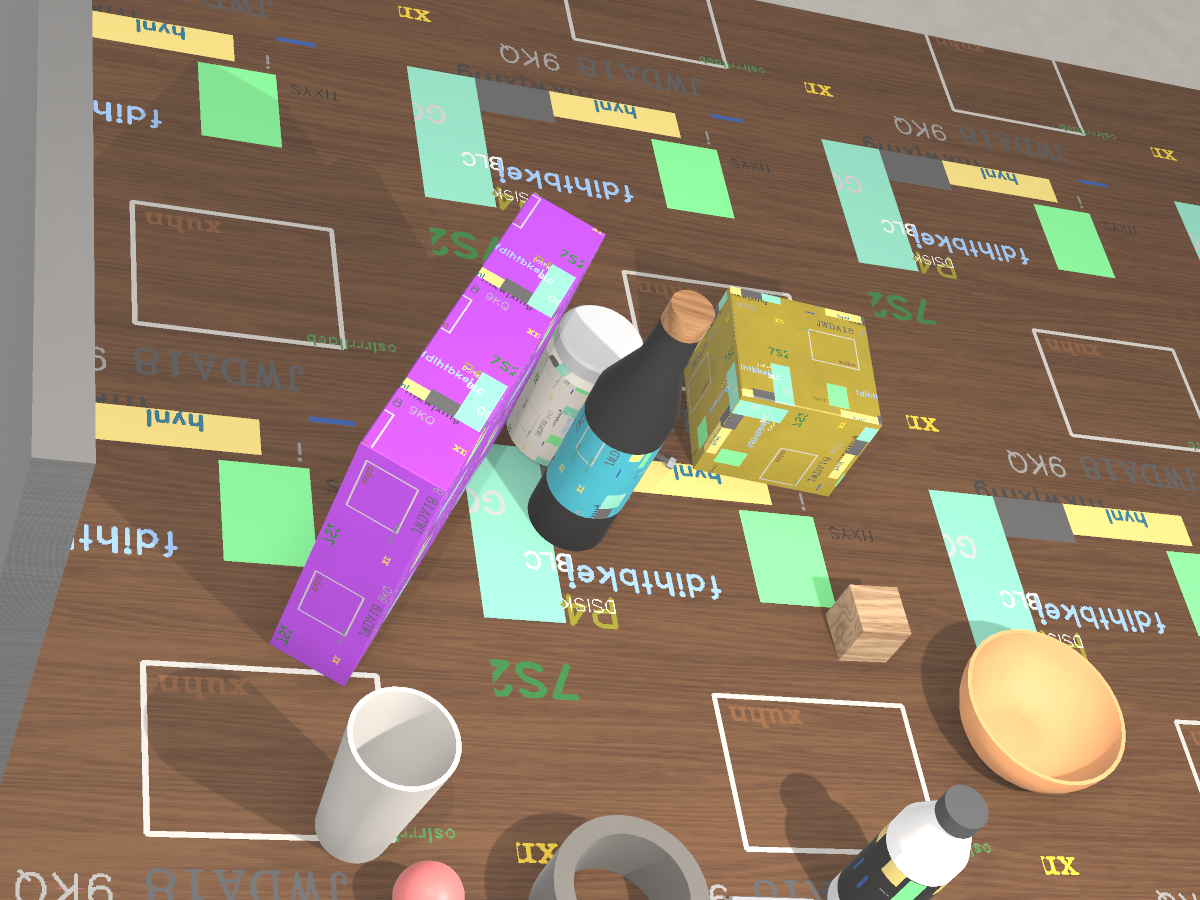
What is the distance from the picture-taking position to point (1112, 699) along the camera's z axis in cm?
145.1

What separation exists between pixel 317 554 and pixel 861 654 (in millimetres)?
440

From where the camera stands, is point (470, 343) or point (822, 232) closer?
point (470, 343)

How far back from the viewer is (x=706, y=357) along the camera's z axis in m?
1.527

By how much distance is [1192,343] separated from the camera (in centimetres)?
183.4

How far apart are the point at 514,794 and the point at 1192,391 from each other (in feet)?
2.692

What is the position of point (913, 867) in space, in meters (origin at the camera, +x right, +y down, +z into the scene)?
(0.193, 0.257, 1.239)

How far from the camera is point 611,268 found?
1.612 metres

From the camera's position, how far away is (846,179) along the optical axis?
179.5 cm

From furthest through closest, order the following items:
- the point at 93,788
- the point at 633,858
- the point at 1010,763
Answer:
the point at 1010,763 > the point at 633,858 > the point at 93,788

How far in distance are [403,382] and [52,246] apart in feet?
1.579

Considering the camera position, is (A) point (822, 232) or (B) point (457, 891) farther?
(A) point (822, 232)

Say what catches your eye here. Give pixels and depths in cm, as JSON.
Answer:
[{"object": "box", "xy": [781, 393], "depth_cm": 145.8}, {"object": "cup", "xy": [396, 753], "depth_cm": 120.1}]

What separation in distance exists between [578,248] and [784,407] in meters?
0.245

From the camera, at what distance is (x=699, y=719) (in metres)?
1.369

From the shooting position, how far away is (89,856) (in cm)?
115.1

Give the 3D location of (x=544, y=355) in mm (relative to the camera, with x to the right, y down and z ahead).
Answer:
(-39, -66, 1401)

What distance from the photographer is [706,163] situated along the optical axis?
5.696 ft
